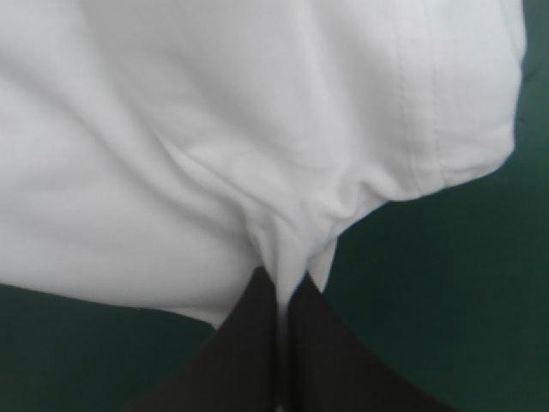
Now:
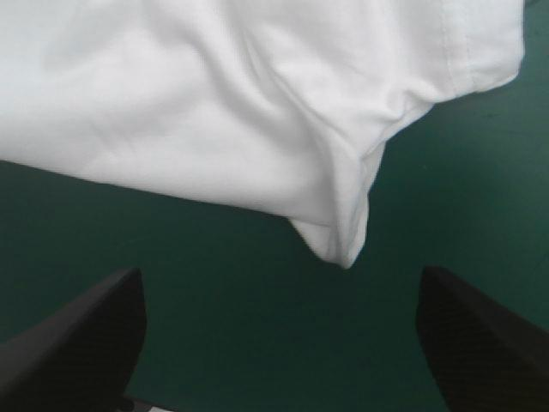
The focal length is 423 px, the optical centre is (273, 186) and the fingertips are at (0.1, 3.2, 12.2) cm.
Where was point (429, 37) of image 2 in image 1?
[388, 125]
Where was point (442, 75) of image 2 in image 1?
[403, 171]
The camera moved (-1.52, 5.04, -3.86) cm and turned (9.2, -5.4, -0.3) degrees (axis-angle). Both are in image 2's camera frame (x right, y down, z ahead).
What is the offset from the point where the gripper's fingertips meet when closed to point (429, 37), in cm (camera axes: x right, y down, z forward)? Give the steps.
Match in image 1: (388, 125)
Lens distortion: small
Corrected for the turn = (388, 125) rotated by (-9.2, 5.4, 0.3) degrees = (431, 193)
Disparity in y = 193 - 37 = 156 px
Pixels from centre = 193 - 186 = 7 px
Depth = (focal length * move down - pixels from centre * move ahead) / disparity = (423 * 5.04 - 7 * (-3.86)) / 156 = (2131.92 - (-27.02)) / 156 = 2158.94 / 156 = 13.8 cm
Right of the camera = (x - centre x) * depth / focal length = (429 - 273) * 13.8 / 423 = 5.1 cm
Down from the camera = (y - centre y) * depth / focal length = (37 - 186) * 13.8 / 423 = -4.9 cm
From the fingertips = (right, down, depth) - fingertips = (5.1, -4.9, 13.8) - (0.1, 3.2, 12.2) = (5.0, -8.1, 1.6) cm
Between the fingers? no
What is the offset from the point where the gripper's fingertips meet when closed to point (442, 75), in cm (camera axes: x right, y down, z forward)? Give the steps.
Match in image 1: (403, 171)
Lens distortion: small
Corrected for the turn = (403, 171) rotated by (-9.2, 5.4, 0.3) degrees = (449, 241)
Disparity in y = 241 - 75 = 166 px
Pixels from centre = 241 - 186 = 55 px
Depth = (focal length * move down - pixels from centre * move ahead) / disparity = (423 * 5.04 - 55 * (-3.86)) / 166 = (2131.92 - (-212.3)) / 166 = 2344.22 / 166 = 14.1 cm
Right of the camera = (x - centre x) * depth / focal length = (442 - 273) * 14.1 / 423 = 5.6 cm
Down from the camera = (y - centre y) * depth / focal length = (75 - 186) * 14.1 / 423 = -3.7 cm
From the fingertips = (right, down, depth) - fingertips = (5.6, -3.7, 14.1) - (0.1, 3.2, 12.2) = (5.5, -6.9, 1.9) cm
Between the fingers? no
